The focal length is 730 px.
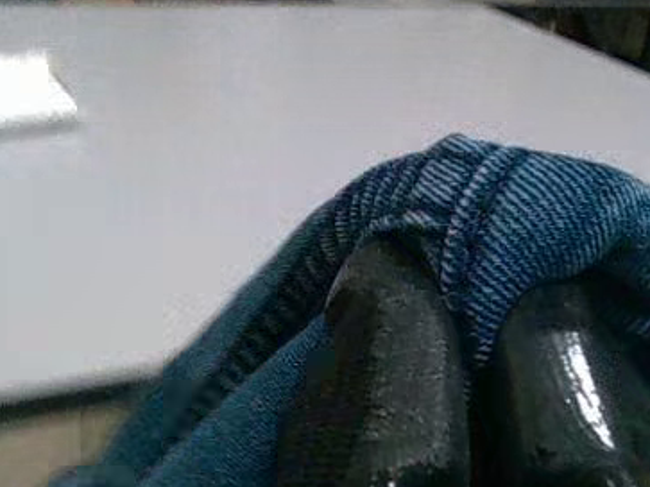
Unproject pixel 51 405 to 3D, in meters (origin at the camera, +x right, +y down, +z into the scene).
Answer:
(-0.109, 0.065, 0.308)

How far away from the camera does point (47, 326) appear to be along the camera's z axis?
332mm

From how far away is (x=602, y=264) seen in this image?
0.077 meters

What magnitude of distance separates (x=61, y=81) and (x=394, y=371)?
0.612 meters

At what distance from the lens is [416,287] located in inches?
2.88

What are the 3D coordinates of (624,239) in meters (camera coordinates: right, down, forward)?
(0.032, 0.000, 0.076)

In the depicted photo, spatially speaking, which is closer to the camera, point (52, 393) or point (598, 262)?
point (598, 262)

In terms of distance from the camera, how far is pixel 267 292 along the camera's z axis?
104 millimetres

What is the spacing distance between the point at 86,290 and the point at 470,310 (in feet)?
1.013

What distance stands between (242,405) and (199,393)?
1.11 inches

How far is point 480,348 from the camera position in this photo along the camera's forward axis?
0.240ft

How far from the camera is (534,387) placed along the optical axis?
0.213 ft

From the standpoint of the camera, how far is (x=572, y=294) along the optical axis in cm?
7.5

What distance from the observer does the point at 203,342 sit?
0.114 meters

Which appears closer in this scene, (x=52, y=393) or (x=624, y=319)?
(x=624, y=319)

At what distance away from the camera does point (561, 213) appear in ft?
0.249

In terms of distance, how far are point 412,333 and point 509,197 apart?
0.020 m

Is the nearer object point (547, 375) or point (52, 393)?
point (547, 375)

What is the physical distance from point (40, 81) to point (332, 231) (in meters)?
0.526

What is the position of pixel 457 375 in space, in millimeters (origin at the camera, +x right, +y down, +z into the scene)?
(12, 12, 65)
